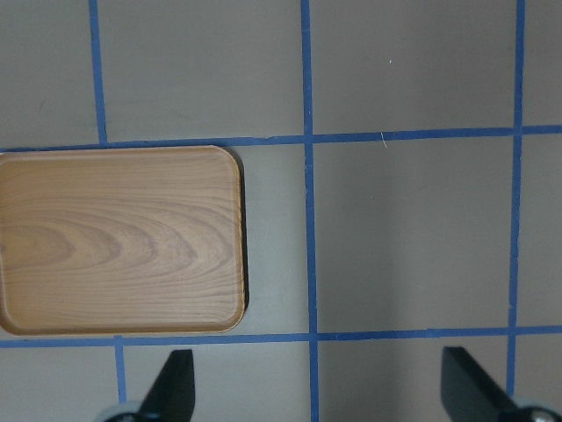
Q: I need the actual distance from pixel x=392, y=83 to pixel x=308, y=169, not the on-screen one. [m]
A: roughly 0.138 metres
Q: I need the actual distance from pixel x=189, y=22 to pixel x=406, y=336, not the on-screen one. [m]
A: roughly 0.455 metres
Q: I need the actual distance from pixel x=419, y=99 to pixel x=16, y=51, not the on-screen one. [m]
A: roughly 0.476 metres
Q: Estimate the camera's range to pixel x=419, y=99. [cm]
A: That's 47.1 centimetres.
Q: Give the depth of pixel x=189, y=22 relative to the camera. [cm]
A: It's 46.8 centimetres away.
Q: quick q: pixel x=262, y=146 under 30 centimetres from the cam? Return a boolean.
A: false
